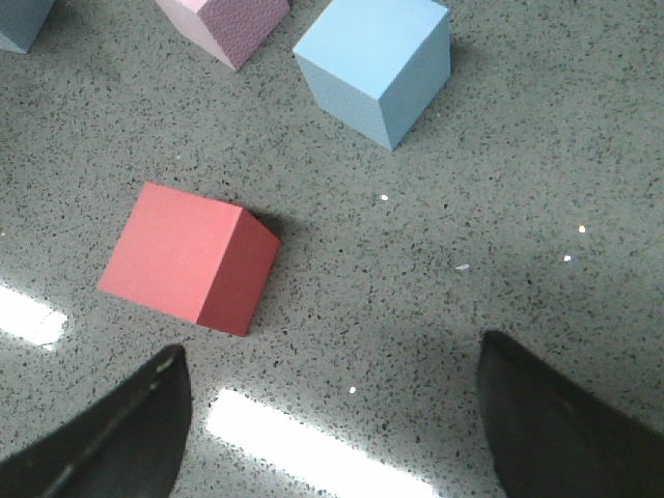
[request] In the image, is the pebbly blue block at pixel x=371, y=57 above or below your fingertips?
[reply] above
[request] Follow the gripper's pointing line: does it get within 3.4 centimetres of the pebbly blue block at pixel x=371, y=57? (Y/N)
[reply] N
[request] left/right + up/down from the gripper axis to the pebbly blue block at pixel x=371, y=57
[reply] 1.8 centimetres to the right / 6.5 centimetres up
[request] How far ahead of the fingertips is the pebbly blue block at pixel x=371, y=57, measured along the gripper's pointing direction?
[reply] 18.0 centimetres
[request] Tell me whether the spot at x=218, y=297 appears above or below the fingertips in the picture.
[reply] above
